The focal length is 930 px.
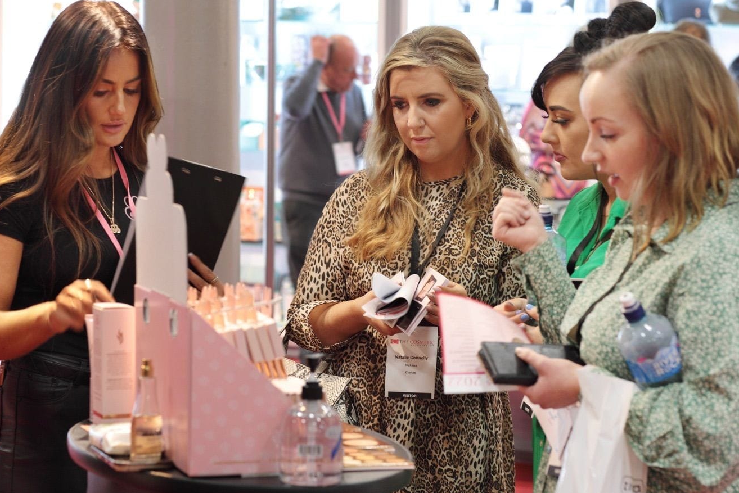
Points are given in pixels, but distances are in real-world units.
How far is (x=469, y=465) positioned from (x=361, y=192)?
82 centimetres

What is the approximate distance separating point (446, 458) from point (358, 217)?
0.71 m

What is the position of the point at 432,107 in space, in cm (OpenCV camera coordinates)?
(17, -38, 257)

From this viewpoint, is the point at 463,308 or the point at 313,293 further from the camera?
the point at 313,293

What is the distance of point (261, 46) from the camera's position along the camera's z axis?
20.5 ft

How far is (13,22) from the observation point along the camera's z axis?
21.9ft

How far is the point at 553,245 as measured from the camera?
2.07 metres

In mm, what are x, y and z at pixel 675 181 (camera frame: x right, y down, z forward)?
(523, -111, 1608)

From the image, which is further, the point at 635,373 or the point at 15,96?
the point at 15,96

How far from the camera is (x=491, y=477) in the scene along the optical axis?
2537 mm

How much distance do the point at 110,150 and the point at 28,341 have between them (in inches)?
24.0

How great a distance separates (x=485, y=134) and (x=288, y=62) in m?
3.91

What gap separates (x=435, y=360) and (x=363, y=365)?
8.5 inches

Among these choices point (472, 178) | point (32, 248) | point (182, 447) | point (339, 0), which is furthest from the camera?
point (339, 0)

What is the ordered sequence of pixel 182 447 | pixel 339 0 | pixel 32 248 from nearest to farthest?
1. pixel 182 447
2. pixel 32 248
3. pixel 339 0

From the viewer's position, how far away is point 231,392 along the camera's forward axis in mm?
1578

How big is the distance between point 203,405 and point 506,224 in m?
0.84

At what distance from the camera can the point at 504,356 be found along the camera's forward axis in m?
1.71

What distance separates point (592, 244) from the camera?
249 centimetres

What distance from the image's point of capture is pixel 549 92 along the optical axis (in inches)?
101

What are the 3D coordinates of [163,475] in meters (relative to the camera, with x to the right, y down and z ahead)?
(-0.35, 0.39, 1.58)

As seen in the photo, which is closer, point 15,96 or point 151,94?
point 151,94

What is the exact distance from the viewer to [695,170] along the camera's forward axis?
5.23 ft
